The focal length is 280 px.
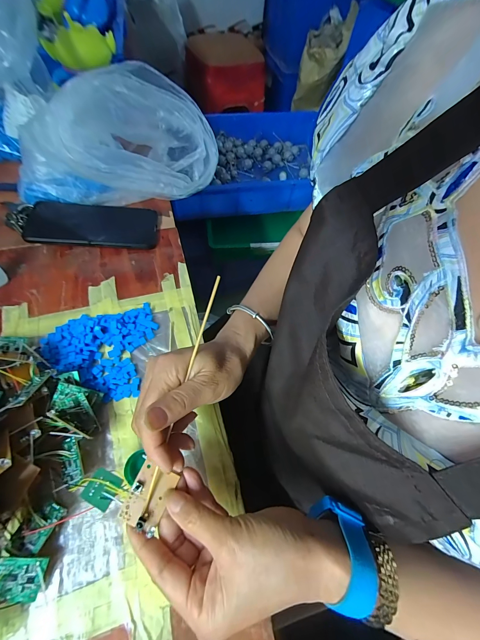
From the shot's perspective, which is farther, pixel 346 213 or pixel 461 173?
pixel 346 213

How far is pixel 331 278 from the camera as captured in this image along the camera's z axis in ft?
0.670

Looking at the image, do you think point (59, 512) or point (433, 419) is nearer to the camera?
point (433, 419)

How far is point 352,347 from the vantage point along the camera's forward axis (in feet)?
0.648

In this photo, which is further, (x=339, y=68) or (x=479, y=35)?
(x=339, y=68)

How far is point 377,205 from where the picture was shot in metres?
0.170

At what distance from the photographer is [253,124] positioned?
3.584ft

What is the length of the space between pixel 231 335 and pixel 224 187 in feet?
2.369

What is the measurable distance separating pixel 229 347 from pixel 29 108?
53.1cm

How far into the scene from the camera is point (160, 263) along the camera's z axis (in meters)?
0.398

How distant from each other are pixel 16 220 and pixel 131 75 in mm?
278

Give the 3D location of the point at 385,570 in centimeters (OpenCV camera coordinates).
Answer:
(9.6, 16.5, 18.1)

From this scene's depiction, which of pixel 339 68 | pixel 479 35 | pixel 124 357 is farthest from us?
pixel 339 68

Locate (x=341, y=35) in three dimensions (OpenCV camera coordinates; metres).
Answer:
(0.583, -1.637, 1.584)

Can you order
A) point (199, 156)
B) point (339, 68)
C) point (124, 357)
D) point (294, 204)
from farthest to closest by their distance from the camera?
point (339, 68) > point (294, 204) > point (199, 156) > point (124, 357)

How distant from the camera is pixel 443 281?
0.148m

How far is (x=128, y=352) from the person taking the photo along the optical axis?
33.0 cm

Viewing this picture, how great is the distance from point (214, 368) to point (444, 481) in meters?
0.153

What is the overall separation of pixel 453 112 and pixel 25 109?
600 millimetres

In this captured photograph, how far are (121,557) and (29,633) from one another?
7.9 centimetres

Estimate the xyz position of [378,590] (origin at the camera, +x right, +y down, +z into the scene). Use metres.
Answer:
(0.087, 0.170, 0.173)

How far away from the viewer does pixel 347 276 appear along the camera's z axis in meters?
0.191

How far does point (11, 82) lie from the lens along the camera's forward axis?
417mm
